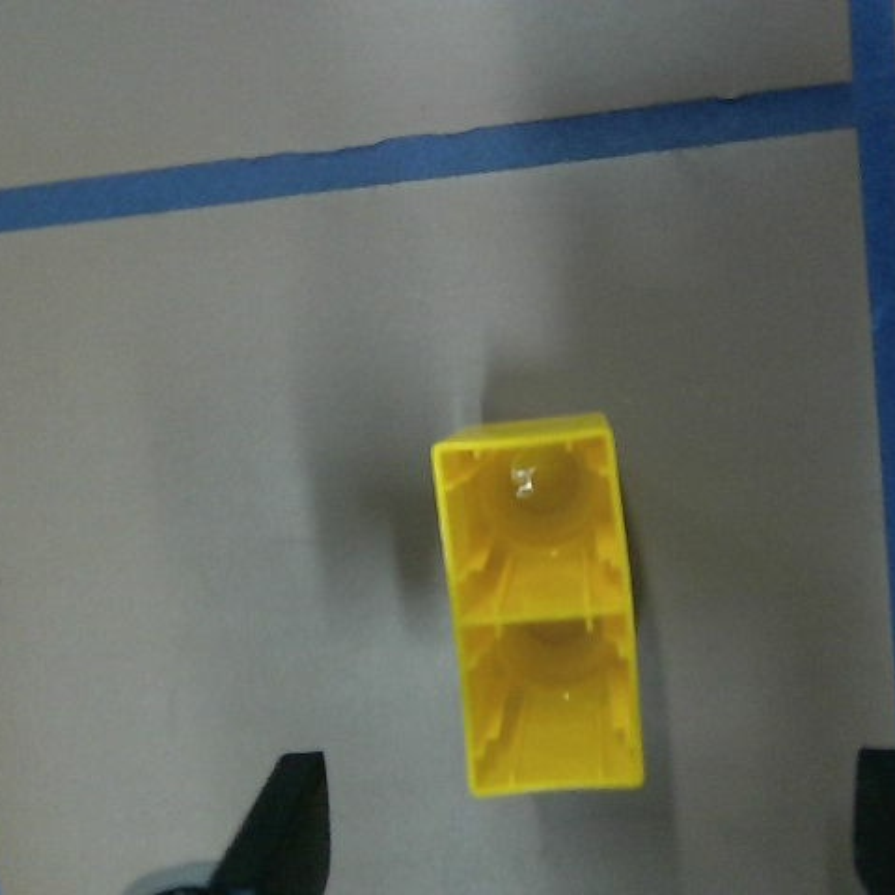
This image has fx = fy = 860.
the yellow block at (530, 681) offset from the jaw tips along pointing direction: 0.020 m
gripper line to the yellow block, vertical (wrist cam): up by 0.007 m
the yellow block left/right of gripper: left
